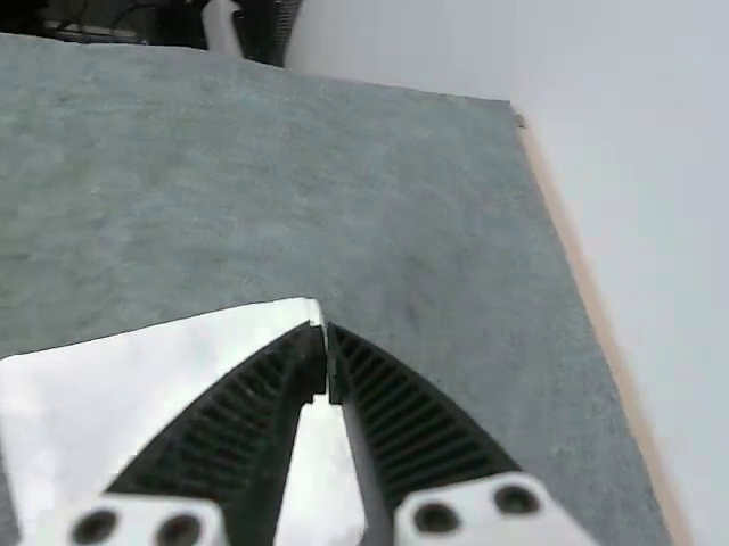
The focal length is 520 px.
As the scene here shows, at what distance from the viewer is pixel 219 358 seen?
29.9cm

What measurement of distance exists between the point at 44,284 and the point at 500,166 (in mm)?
360

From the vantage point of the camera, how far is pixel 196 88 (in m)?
0.381

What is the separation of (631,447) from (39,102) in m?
0.479

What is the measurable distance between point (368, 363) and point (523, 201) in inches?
14.63

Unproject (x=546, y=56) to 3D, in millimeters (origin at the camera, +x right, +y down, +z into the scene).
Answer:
(175, -196, 485)

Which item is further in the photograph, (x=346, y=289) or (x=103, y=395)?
(x=346, y=289)

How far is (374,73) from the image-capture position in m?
0.757

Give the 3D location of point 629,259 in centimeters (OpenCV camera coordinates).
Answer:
(22.2, -0.5, 42.5)

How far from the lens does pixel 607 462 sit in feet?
1.233

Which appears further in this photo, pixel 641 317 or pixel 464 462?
pixel 641 317

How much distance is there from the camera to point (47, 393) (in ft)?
0.857

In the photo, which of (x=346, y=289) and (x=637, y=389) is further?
(x=637, y=389)

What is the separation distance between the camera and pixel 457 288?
392 millimetres

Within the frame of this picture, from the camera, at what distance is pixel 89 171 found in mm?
328

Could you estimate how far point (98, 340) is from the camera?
0.943 ft

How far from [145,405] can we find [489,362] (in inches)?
9.08
